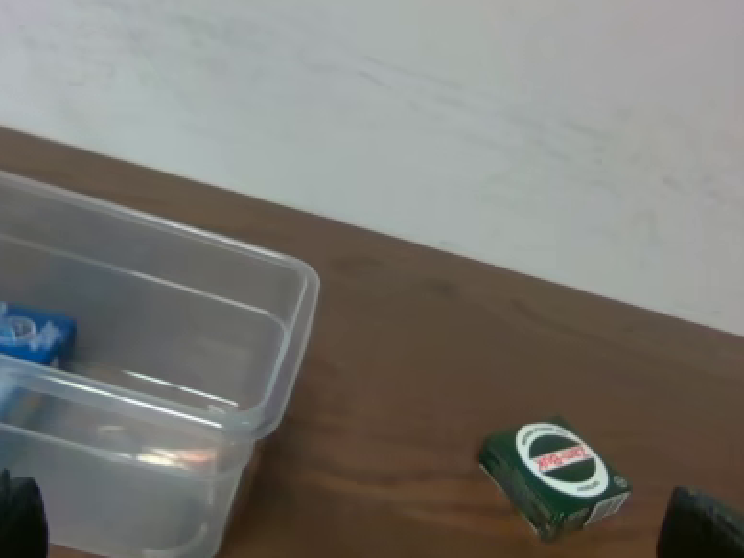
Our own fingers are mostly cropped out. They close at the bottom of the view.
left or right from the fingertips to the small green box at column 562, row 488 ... right
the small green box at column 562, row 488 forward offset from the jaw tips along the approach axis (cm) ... 19.3
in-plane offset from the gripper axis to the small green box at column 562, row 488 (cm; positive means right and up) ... 11.3, -15.8
